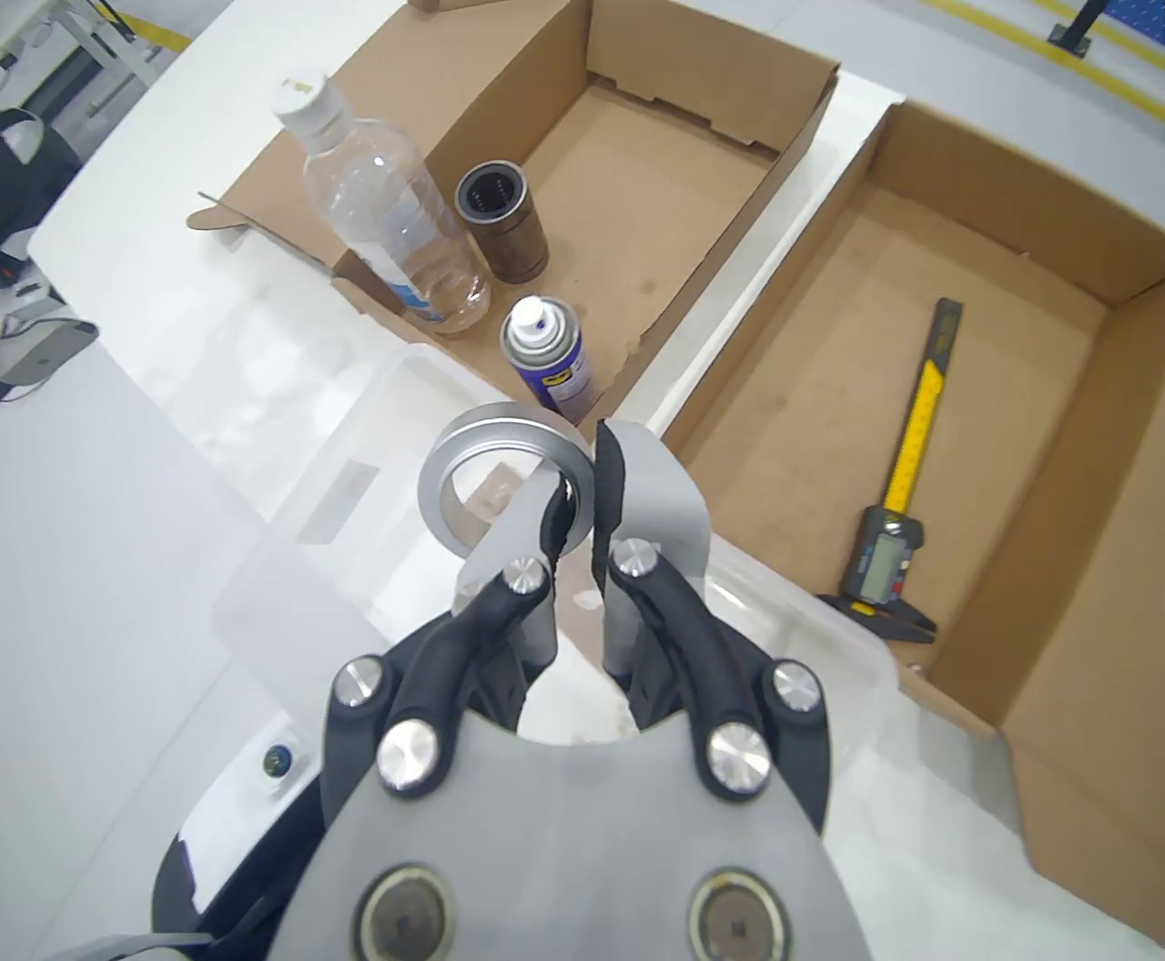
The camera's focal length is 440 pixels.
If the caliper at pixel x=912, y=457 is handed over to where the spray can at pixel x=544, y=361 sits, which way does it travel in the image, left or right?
left
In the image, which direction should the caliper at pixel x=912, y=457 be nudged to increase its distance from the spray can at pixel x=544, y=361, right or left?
right
